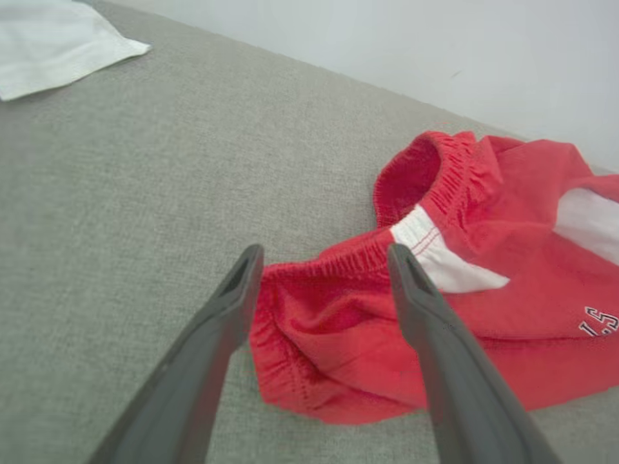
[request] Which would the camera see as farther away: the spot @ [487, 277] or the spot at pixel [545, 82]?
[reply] the spot at pixel [545, 82]
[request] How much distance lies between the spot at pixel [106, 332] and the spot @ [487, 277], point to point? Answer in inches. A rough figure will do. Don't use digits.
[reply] seven inches
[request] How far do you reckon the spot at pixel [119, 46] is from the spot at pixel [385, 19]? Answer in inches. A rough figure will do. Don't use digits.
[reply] fifteen inches
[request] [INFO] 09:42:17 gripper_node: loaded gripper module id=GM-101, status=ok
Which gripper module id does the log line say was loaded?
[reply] The log line says gripper module GM-101 was loaded.
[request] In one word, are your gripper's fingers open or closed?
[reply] Open
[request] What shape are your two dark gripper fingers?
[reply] Long and tapered
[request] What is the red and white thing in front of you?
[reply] A piece of fabric
